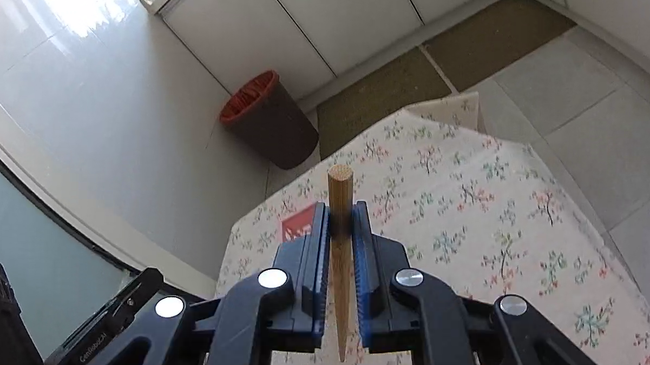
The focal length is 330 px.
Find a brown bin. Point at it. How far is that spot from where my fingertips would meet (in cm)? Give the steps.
Where the fingertips would meet: pixel (344, 225), depth ≈ 12.9 cm
Brown bin: pixel (261, 113), depth ≈ 106.0 cm
Forward = object depth − fingertip depth = 106.0 − 12.9 = 93.1 cm
Right of the fingertips ≈ -26.1 cm
Down from the fingertips ≈ -10.1 cm
Distance = √(forward² + right² + down²) = √(93.1² + (-26.1)² + (-10.1)²) = 97.2 cm
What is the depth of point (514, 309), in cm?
6.1
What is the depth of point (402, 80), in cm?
119.3
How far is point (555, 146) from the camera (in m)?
0.663
